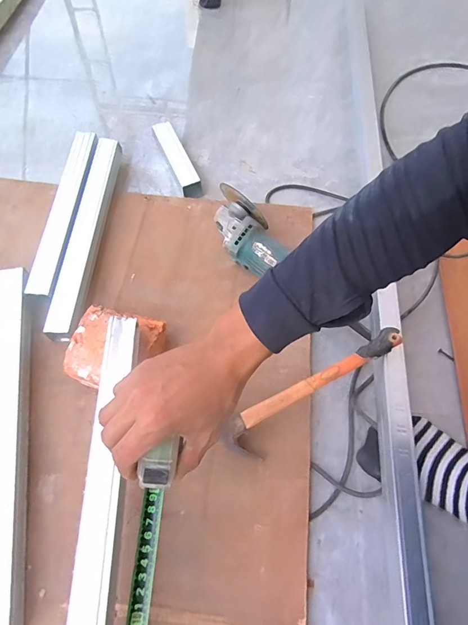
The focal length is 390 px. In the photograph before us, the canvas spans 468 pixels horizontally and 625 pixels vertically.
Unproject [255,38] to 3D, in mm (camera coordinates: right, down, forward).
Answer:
(54, -687, 970)

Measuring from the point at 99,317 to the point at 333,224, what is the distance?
36.3 centimetres

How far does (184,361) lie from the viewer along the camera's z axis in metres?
0.315

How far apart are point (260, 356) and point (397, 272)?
122mm

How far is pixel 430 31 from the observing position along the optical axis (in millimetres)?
1014

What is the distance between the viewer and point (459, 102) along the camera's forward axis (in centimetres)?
85.9

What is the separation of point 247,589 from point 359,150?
0.751 meters

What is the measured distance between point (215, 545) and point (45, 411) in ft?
0.920

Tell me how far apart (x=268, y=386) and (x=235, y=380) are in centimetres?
24.2

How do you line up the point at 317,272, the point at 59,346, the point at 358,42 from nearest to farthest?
the point at 317,272 < the point at 59,346 < the point at 358,42

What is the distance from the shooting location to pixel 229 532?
1.537 feet

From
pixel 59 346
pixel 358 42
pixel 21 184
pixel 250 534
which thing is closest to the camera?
pixel 250 534

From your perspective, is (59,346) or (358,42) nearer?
(59,346)

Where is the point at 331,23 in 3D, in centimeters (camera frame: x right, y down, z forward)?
(26.0, -77.3, 103.8)

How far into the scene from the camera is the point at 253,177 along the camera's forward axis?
75.6 cm

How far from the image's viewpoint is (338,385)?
0.560m

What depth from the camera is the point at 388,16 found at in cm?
104.7

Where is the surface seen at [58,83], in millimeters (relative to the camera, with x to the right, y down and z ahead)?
(-394, -514, 868)

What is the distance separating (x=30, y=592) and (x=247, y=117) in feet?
2.835

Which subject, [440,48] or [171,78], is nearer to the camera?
[171,78]

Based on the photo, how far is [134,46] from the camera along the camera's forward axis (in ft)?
3.119

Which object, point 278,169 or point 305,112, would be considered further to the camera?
point 305,112

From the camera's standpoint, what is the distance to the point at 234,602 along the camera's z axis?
437mm
